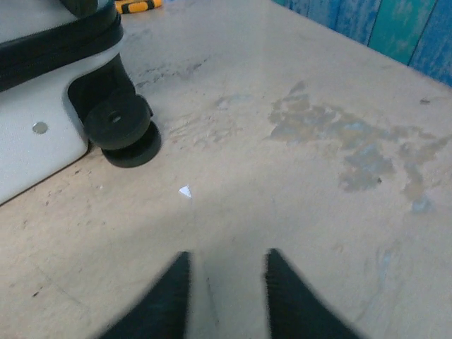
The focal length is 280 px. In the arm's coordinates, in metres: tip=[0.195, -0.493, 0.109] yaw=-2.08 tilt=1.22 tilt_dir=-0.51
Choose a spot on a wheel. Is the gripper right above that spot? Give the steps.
Wheel: pixel (121, 126)
Where the gripper would land: (226, 333)
Offset right in the picture ≈ -0.090 m
Offset up in the picture ≈ 0.145 m
Picture right, in the arm's axes = (cos(yaw), sin(yaw)) = (cos(-2.08), sin(-2.08)) = (-0.487, -0.873)
Picture up, in the arm's axes = (-sin(yaw), cos(yaw)) = (0.873, -0.487)
Move = offset right · picture right + offset up · picture up = -0.090 · (-0.487, -0.873) + 0.145 · (0.873, -0.487) = (0.170, 0.008) m
Target = tip + move = (0.195, -0.493) + (0.170, 0.008) = (0.365, -0.485) m
Length of the move = √(0.170² + 0.008²) = 0.170 m
Lined up (within 0.02 m)? 0.170 ≥ 0.02, so no
